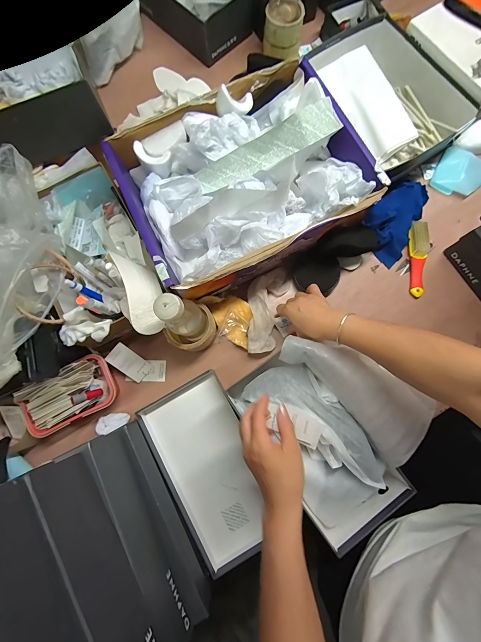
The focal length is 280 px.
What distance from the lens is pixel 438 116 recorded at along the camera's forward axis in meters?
0.605

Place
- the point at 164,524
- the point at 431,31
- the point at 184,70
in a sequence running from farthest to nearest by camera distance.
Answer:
the point at 184,70, the point at 431,31, the point at 164,524

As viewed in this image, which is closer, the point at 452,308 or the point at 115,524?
the point at 115,524

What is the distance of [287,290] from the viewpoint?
58.2 cm

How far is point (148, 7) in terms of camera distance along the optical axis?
0.692 m

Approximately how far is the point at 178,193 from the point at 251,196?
16.3 centimetres

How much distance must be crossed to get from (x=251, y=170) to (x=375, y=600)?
60.0cm

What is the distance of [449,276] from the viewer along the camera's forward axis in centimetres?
58.4

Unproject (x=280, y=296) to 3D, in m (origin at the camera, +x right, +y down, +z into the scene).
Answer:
(0.085, -0.052, 0.585)

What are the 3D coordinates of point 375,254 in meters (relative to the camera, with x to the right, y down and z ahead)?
(0.289, -0.142, 0.596)

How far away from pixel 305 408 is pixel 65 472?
331 millimetres

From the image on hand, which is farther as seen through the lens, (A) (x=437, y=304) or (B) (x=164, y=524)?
(A) (x=437, y=304)

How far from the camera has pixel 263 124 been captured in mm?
555

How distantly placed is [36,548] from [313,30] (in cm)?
110.4

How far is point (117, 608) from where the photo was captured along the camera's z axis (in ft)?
0.929

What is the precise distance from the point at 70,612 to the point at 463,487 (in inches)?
23.04

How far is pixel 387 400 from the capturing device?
44.4 centimetres

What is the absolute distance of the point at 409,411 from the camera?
44.2 cm

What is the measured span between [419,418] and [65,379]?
60.3 centimetres

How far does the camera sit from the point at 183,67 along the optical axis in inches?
27.54

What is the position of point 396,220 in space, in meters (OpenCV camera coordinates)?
(0.322, -0.208, 0.573)

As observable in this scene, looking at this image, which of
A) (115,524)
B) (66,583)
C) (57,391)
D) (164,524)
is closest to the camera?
(66,583)
